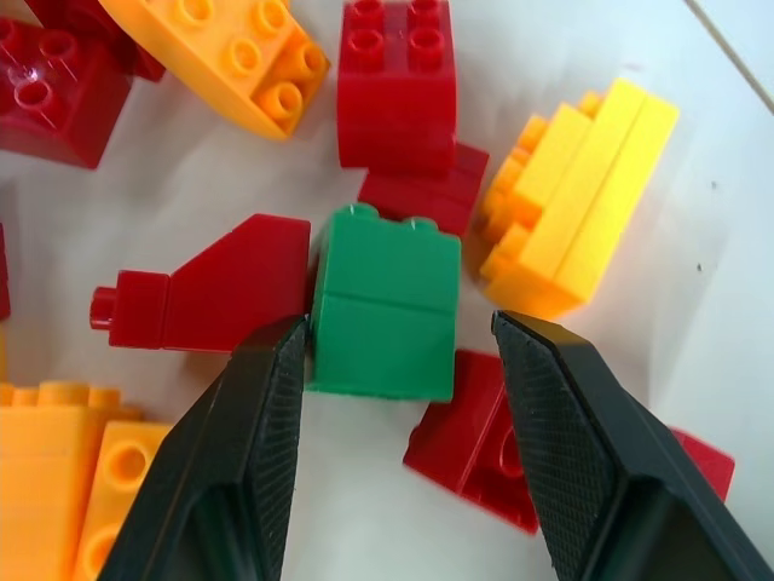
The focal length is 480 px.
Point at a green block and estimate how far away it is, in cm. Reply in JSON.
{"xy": [383, 317], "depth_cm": 10.2}
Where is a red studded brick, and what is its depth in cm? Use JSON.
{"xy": [397, 80], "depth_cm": 11.0}
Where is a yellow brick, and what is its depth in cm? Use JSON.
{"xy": [575, 201], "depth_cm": 10.6}
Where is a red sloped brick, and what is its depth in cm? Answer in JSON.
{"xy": [206, 298], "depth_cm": 10.0}
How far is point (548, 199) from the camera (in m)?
0.106
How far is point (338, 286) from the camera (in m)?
0.101
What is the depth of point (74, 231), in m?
0.122
